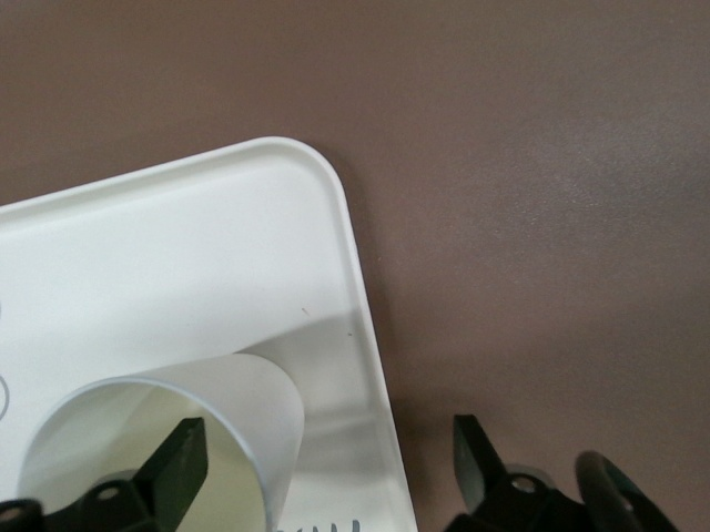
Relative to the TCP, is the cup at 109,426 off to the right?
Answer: no
